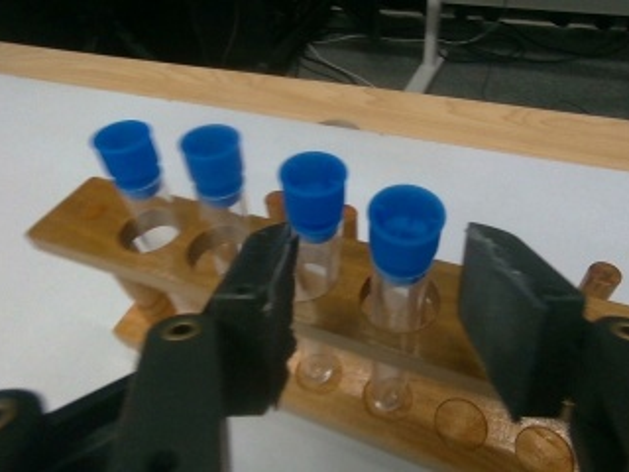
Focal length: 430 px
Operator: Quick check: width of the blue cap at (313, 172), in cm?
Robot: 1.4
